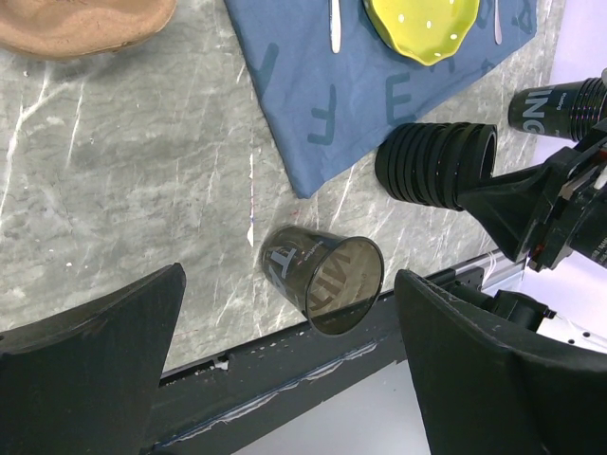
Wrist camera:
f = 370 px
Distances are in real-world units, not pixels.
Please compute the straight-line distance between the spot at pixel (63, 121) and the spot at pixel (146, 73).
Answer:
approximately 6.5 cm
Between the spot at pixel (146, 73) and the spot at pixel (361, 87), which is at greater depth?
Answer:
the spot at pixel (361, 87)
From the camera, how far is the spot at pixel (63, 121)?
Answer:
approximately 24.0 cm
